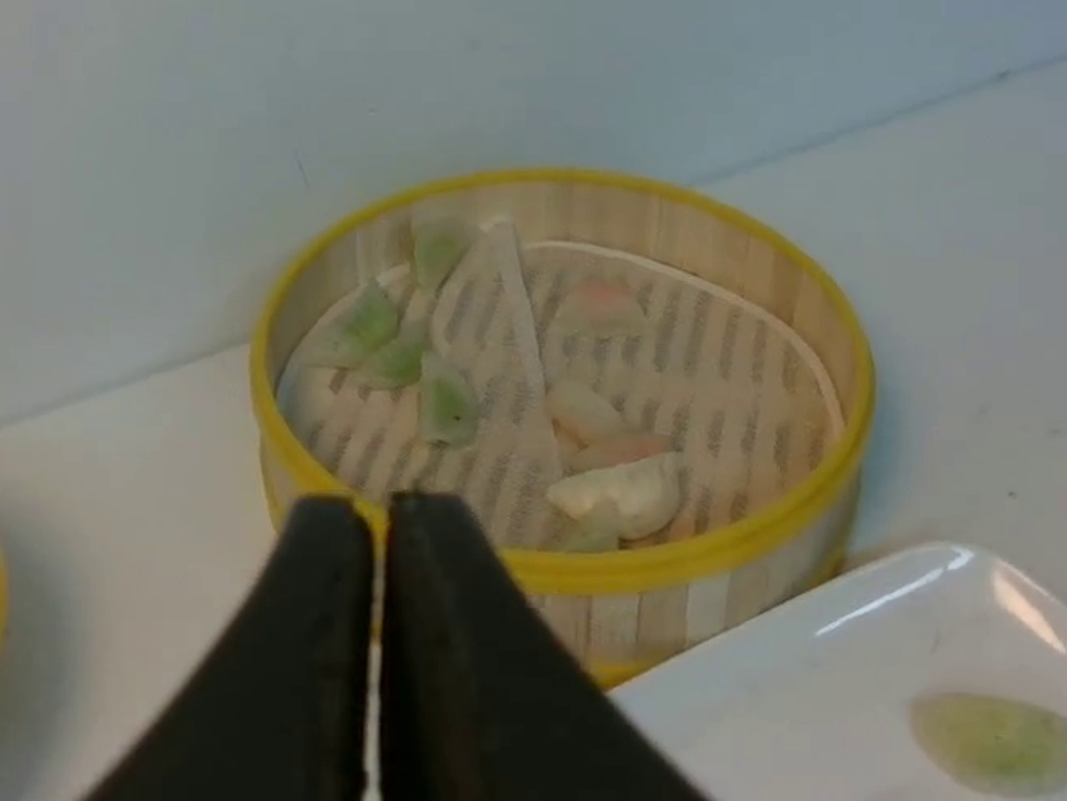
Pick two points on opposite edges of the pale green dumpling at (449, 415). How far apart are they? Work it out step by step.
Actual span ≈ 3.8 cm
Edges: (449, 362), (449, 445)
Apparent span = 445 - 362 = 83 px
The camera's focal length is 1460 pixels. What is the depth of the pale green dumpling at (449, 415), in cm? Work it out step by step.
Distance = focal length × actual span / apparent span = 1460 × 3.8 / 83 = 66.8 cm
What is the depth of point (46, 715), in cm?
56.0
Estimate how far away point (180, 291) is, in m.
0.702
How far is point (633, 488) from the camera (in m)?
0.580
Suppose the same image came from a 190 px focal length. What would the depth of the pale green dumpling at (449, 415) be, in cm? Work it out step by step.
Distance = focal length × actual span / apparent span = 190 × 3.8 / 83 = 8.7 cm
